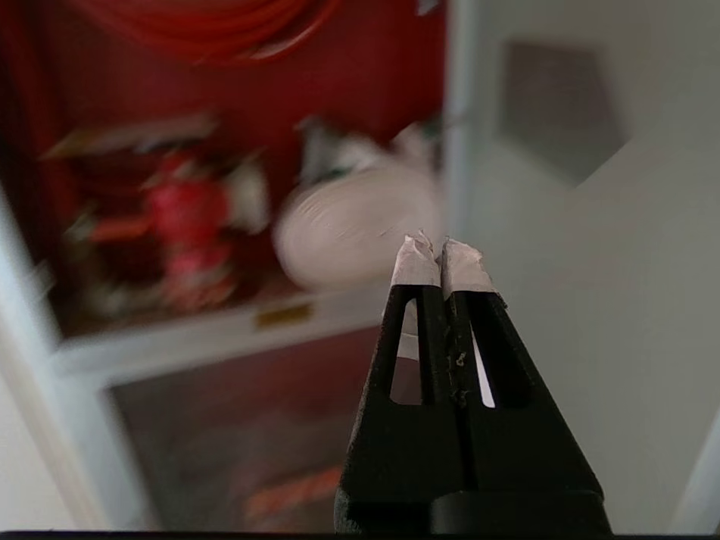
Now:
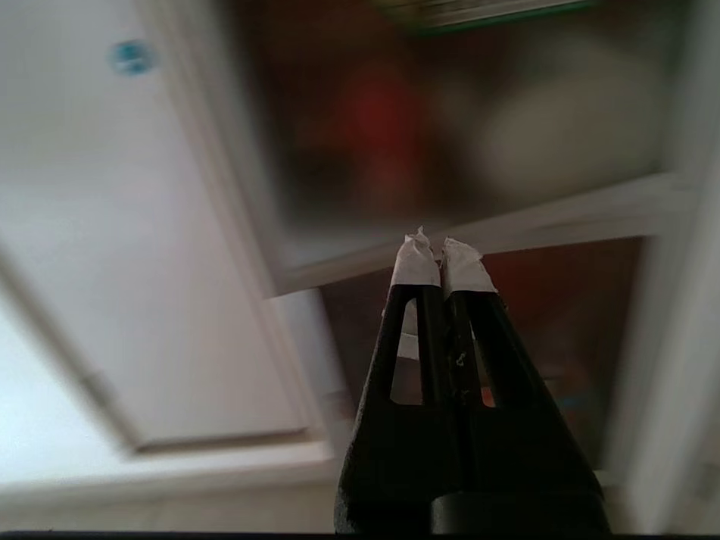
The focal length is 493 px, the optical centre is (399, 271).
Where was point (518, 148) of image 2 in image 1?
[317, 239]
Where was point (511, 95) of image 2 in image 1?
[305, 193]
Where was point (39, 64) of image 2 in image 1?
out of view
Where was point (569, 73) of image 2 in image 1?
[354, 175]
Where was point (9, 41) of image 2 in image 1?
out of view
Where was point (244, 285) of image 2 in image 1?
[13, 403]
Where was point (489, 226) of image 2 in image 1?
[295, 314]
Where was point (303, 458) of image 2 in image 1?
out of view
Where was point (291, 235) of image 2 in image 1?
[75, 340]
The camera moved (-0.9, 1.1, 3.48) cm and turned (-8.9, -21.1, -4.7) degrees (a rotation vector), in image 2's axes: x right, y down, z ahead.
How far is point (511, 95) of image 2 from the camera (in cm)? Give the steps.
Match in image 1: (305, 193)
Lens distortion: small
Corrected for the turn = (305, 193) rotated by (8.9, 21.1, 4.7) degrees = (499, 111)
Disparity in y = 111 − 95 = 16 px
Pixels from centre = 111 − 271 = -160 px
Depth = (focal length × move down − pixels from centre × move ahead) ÷ disparity = (493 × 1.1 − (-160) × 3.48) ÷ 16 = (542.3 − (-556.8)) ÷ 16 = 1099.1 ÷ 16 = 68.7 cm
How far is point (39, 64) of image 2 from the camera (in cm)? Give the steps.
Match in image 1: out of view, so can't triangulate
Estimated depth ≈ 81.7 cm
